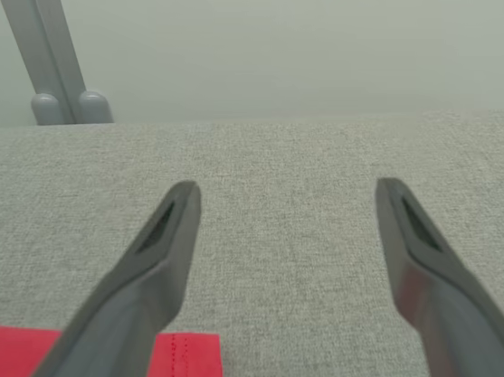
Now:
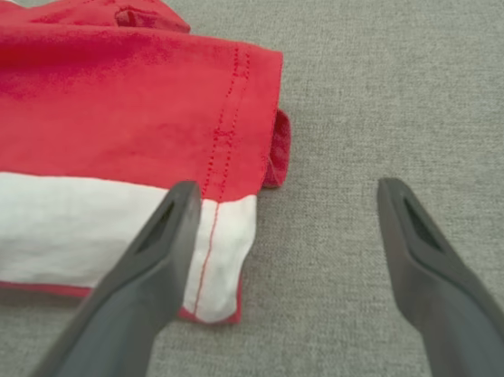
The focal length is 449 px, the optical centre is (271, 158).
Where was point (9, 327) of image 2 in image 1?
out of view
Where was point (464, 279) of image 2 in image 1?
on the gripper
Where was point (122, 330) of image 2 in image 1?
on the gripper
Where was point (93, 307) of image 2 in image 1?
on the gripper
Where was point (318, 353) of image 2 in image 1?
out of view
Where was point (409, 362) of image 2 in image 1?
out of view
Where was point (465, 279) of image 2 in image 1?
on the gripper
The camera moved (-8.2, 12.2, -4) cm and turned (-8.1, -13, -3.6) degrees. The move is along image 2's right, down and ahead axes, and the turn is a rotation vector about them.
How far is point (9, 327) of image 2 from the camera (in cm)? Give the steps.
Match in image 1: out of view, so can't triangulate
Depth ≈ 14.8 cm
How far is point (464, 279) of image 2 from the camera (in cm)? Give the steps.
Match in image 1: it moves with the camera, so can't triangulate
Depth ≈ 7.8 cm
